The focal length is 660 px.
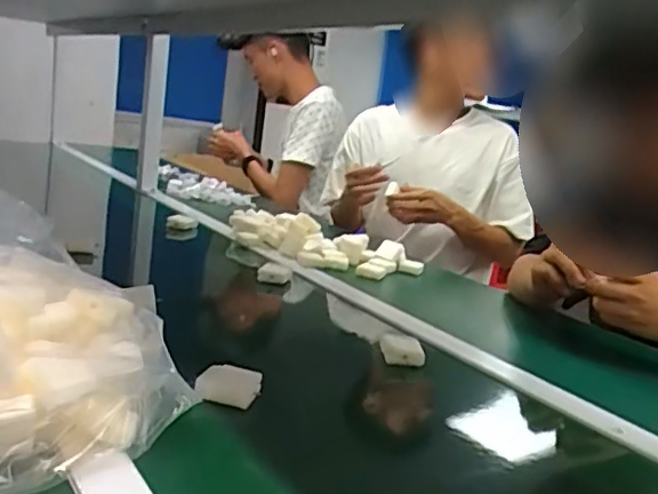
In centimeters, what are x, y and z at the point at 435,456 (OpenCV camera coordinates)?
(27.7, 54.3, 171.3)

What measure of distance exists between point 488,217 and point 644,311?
677 millimetres

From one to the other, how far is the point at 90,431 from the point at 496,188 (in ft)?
3.619

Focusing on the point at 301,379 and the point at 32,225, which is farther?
the point at 301,379

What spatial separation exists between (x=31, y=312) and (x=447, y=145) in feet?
3.242

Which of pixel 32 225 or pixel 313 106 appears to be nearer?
pixel 32 225

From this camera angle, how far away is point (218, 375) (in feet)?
1.870

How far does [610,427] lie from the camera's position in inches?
23.97

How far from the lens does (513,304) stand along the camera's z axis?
0.995 m

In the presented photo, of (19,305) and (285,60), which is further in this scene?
(285,60)

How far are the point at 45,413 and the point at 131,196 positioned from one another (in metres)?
1.211

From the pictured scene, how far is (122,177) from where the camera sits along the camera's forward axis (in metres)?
1.805

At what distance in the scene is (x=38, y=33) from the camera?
1.997 m

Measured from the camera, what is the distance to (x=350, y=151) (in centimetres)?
146.8

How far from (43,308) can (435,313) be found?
685 mm

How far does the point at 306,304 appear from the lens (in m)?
1.924

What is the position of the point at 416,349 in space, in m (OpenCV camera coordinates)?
(0.092, 0.107, 0.695)

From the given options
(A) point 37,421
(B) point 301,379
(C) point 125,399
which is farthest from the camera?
(B) point 301,379

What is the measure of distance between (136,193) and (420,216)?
646 mm

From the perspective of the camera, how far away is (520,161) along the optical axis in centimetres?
132.6

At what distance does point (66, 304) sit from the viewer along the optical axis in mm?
508

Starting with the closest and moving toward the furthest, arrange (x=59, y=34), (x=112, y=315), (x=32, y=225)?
(x=112, y=315) < (x=32, y=225) < (x=59, y=34)

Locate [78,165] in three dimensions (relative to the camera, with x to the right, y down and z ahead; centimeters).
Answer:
(-71.7, -23.3, 189.0)
